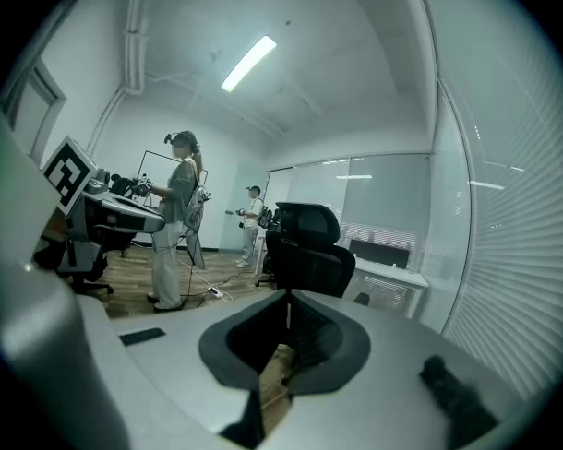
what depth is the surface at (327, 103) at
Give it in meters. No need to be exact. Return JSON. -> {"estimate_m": 2.33}
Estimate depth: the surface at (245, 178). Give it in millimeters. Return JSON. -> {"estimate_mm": 3392}
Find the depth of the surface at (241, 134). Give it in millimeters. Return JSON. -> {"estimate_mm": 3123}
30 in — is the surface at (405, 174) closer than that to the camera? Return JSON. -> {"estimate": false}
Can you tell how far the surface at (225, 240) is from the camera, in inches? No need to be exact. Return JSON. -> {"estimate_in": 130}
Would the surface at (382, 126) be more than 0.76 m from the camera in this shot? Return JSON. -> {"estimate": true}
